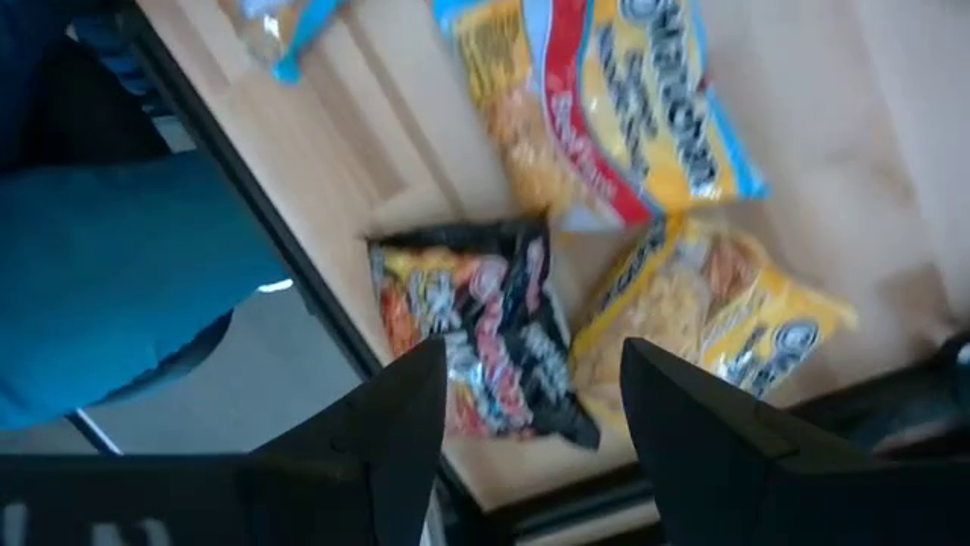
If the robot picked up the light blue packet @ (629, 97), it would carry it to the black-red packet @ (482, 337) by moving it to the left in the frame.
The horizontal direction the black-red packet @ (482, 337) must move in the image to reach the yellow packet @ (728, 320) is right.
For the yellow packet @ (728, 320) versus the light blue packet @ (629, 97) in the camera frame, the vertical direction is down.
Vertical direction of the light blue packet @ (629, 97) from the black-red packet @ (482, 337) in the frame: up
